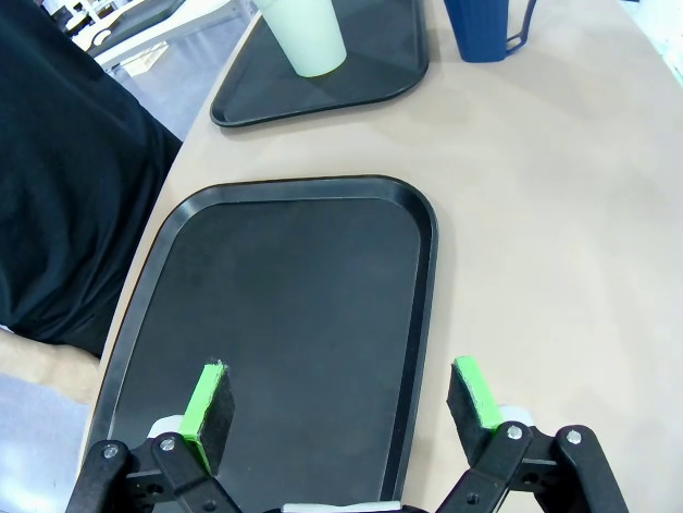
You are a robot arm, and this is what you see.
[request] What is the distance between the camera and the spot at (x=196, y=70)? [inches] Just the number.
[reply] 99.3
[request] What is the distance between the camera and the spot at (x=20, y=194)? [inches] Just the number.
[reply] 12.0
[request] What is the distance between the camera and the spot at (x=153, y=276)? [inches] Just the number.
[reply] 13.9
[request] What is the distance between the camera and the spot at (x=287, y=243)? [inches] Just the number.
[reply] 12.7
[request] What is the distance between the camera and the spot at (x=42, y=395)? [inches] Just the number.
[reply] 57.2
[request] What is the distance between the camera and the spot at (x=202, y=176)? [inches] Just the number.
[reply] 16.1
